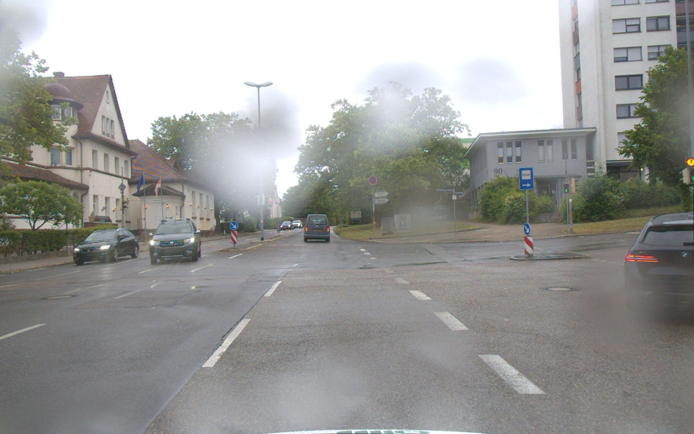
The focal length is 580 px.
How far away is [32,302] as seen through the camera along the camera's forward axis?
12.4m

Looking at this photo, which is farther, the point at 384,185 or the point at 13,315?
the point at 384,185

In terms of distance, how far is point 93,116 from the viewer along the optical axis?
47.9m

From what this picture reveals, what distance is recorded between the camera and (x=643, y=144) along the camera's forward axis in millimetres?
38035

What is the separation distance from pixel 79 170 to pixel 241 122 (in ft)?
99.3

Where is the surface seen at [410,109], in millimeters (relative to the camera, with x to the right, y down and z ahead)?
(7320, -12715, 74661)

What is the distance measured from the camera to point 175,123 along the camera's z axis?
6986 cm

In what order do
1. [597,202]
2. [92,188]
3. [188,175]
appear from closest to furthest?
[597,202], [92,188], [188,175]

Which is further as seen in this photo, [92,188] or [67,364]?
[92,188]

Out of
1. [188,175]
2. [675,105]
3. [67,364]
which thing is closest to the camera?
[67,364]

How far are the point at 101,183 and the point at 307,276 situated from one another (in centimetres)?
3681

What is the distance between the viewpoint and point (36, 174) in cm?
4125

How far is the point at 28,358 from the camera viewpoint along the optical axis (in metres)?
6.83

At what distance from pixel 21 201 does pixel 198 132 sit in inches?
1636

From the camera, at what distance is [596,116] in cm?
5719

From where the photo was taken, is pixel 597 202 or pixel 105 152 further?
pixel 105 152

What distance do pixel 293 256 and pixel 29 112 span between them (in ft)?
42.7

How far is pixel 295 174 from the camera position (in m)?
64.9

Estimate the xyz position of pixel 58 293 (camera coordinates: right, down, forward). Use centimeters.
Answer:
(-747, 192, 1483)

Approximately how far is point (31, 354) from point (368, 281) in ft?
29.1

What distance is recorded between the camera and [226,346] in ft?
24.1

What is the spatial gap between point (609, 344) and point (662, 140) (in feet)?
108

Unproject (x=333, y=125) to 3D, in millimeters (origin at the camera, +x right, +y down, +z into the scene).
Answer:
(-2078, -9031, 62714)
